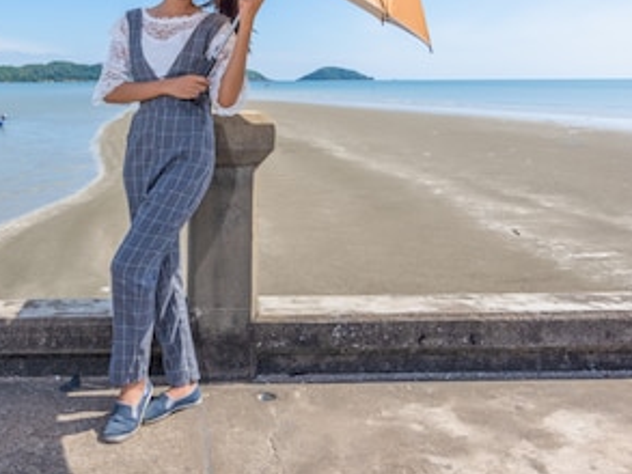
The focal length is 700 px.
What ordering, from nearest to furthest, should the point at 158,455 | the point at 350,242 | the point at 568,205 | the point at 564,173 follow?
the point at 158,455 < the point at 350,242 < the point at 568,205 < the point at 564,173

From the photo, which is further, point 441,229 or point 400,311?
point 441,229

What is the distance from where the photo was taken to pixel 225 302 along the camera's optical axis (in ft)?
10.9

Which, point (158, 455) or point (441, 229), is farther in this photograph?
point (441, 229)

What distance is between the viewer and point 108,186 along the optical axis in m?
14.3

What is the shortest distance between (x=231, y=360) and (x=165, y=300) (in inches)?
21.5

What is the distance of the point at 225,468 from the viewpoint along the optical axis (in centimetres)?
268

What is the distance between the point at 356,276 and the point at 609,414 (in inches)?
201

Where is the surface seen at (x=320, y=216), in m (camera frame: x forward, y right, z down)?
(11.63, 0.03, -0.35)

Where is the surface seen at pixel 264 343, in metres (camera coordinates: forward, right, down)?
(3.42, -0.26, 0.50)

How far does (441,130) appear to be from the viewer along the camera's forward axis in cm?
2943

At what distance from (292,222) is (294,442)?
27.1ft

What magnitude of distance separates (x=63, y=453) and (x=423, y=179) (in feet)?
44.5

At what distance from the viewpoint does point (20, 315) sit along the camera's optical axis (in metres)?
3.20

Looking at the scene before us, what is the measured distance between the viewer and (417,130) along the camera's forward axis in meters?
29.5

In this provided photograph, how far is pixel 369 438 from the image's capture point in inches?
118

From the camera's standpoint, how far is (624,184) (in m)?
15.6

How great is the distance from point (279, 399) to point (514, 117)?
38914 millimetres

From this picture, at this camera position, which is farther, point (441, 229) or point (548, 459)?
point (441, 229)

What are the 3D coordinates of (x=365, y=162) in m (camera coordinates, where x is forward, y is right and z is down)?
(18.47, 1.21, -1.94)

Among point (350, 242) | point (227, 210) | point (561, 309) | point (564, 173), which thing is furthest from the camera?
point (564, 173)

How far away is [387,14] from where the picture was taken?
2.73 m

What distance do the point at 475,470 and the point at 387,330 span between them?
2.75 feet
